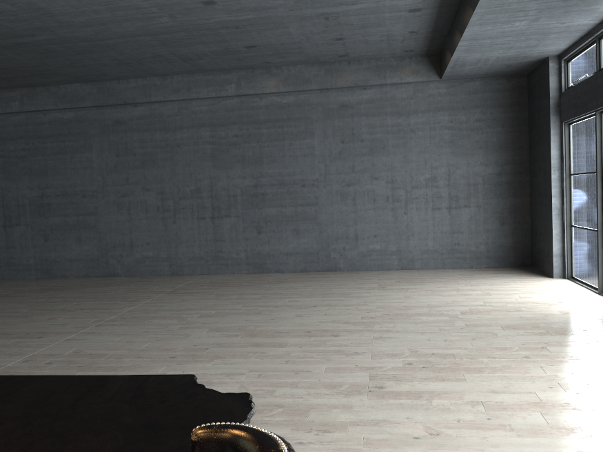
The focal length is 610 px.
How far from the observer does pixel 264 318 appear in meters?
8.29

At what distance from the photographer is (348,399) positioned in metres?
4.90

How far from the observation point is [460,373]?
548cm

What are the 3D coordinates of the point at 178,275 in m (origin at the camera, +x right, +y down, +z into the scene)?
(-2.73, 1.09, 13.44)

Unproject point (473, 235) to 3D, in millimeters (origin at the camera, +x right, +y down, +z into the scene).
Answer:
(3479, 190, 12524)

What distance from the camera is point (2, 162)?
546 inches

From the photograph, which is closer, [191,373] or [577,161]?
[191,373]

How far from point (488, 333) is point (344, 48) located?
21.3 ft

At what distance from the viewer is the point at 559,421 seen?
14.1ft

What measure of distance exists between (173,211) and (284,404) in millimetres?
9099

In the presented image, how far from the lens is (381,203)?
12.7m

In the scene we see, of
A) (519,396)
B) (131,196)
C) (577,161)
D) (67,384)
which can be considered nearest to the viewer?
(67,384)

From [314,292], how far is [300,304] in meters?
1.14

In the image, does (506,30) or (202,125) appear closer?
(506,30)

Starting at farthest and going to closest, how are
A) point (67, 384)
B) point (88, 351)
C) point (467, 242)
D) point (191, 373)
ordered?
point (467, 242) → point (88, 351) → point (191, 373) → point (67, 384)

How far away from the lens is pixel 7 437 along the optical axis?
6.31 ft

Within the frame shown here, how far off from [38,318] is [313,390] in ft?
18.1

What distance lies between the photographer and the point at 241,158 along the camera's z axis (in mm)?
13092

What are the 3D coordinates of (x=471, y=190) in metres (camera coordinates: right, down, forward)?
(3.42, -0.72, 12.48)

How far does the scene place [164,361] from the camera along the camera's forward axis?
628cm

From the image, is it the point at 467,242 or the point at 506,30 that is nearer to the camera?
the point at 506,30

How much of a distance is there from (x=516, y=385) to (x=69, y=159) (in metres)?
11.4

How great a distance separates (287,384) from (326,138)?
321 inches
